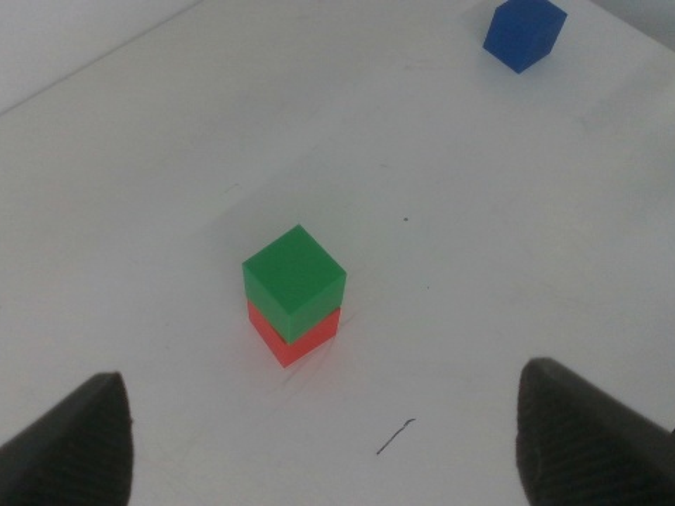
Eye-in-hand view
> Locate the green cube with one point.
<296, 274>
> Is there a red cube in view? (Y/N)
Y
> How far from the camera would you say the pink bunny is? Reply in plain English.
There isn't a pink bunny in this view.
